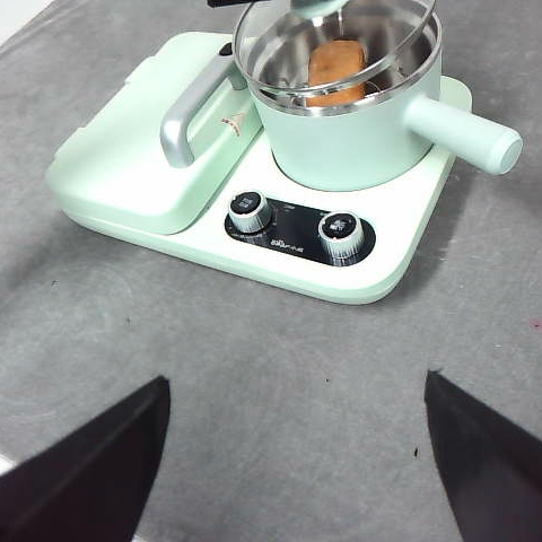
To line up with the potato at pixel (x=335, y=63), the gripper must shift right.
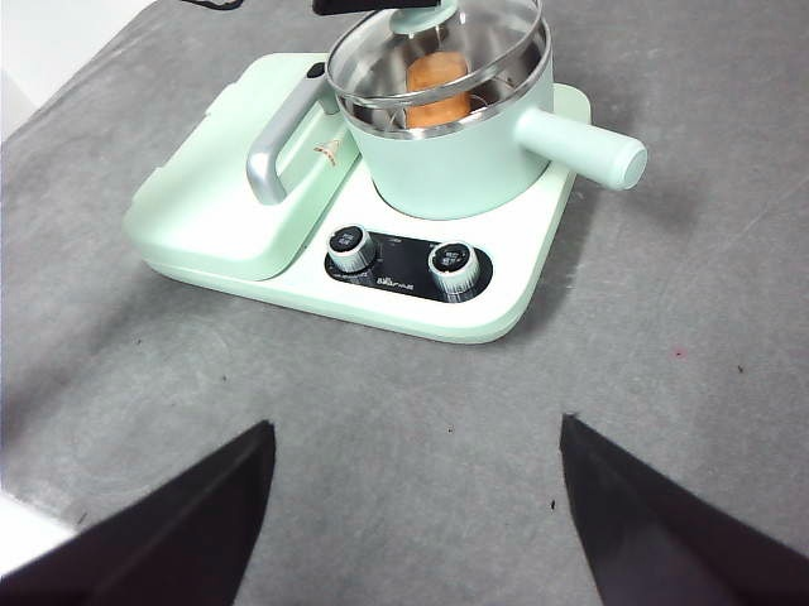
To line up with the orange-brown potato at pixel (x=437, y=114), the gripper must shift right.
